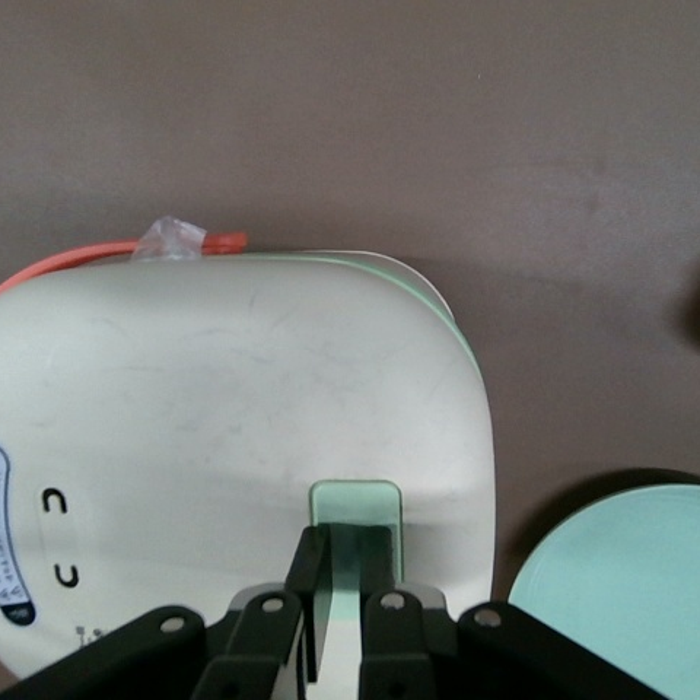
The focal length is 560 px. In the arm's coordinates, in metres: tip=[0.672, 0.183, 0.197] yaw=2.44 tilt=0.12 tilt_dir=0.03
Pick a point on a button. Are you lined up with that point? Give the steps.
Button: at (353, 511)
Where the gripper would land: (355, 534)
Gap right in the image ≈ -0.001 m
Gap up in the image ≈ 0.006 m
Image right, in the arm's axes = (cos(yaw), sin(yaw)) = (cos(2.44), sin(2.44)) = (-0.764, 0.645)
Image up, in the arm's axes = (-sin(yaw), cos(yaw)) = (-0.645, -0.764)
Move = gap right * image right + gap up * image up = -0.001 * (-0.764, 0.645) + 0.006 * (-0.645, -0.764) = (-0.003, -0.005) m
New position = tip + move = (0.672, 0.183) + (-0.003, -0.005) = (0.669, 0.178) m
Distance to move = sqrt((-0.003)^2 + (-0.005)^2) = 0.006 m
Lined up (within 0.02 m)? 0.006 < 0.02, so yes
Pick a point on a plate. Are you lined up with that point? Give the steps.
Plate: at (674, 592)
Where the gripper would land: (355, 534)
Gap right in the image ≈ 0.170 m
Gap up in the image ≈ -0.143 m
Image right, in the arm's axes = (cos(yaw), sin(yaw)) = (cos(2.44), sin(2.44)) = (-0.764, 0.645)
Image up, in the arm's axes = (-sin(yaw), cos(yaw)) = (-0.645, -0.764)
Move = gap right * image right + gap up * image up = 0.170 * (-0.764, 0.645) + (-0.143) * (-0.645, -0.764) = (-0.038, 0.219) m
New position = tip + move = (0.672, 0.183) + (-0.038, 0.219) = (0.634, 0.402) m
Distance to move = sqrt((-0.038)^2 + 0.219^2) = 0.222 m
Lined up (within 0.02 m)? 0.222 >= 0.02, so no
